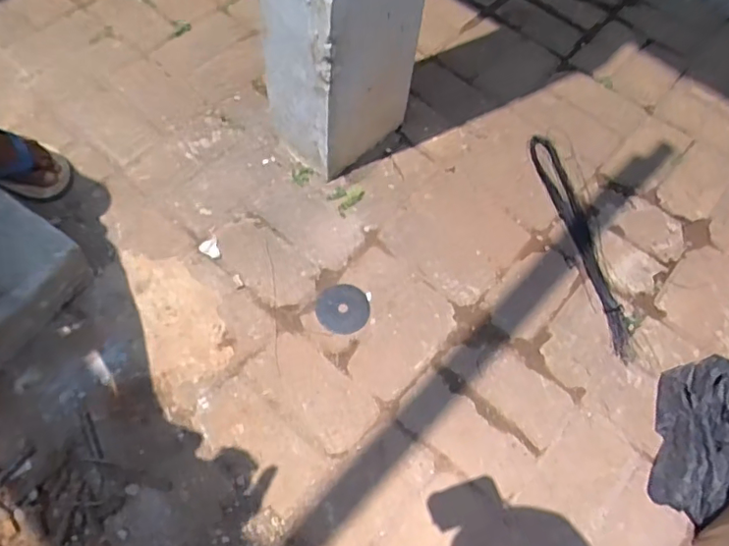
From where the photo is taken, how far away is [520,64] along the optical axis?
130.3 cm

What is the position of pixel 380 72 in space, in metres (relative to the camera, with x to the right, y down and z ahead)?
(0.027, -0.333, 0.953)

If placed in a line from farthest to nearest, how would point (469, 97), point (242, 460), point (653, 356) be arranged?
point (469, 97) > point (653, 356) > point (242, 460)

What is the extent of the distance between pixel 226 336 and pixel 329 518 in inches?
12.54

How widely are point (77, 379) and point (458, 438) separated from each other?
22.90 inches

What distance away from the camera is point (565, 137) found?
3.838ft

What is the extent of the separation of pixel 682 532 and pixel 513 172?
2.221 feet

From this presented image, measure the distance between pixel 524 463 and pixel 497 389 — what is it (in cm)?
11.4

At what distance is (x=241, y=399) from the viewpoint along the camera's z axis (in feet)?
2.880

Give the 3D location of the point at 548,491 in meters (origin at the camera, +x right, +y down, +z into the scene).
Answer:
(0.269, 0.319, 0.840)

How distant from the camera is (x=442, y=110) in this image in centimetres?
121.8

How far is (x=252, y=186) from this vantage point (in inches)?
42.21

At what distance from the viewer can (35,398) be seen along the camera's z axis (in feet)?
2.765

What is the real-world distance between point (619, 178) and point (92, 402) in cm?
103.1

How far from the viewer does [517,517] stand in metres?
0.822

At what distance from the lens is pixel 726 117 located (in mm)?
1267

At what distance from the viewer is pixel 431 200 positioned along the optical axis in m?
1.081

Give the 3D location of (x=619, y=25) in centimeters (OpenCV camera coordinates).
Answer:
(62.5, -60.8, 141.1)

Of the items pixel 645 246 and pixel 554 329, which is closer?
pixel 554 329

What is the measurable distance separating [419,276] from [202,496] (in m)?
0.484

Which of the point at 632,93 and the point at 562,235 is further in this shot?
the point at 632,93

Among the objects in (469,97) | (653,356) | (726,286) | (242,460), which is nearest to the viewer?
(242,460)

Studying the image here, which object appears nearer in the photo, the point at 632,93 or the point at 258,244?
the point at 258,244
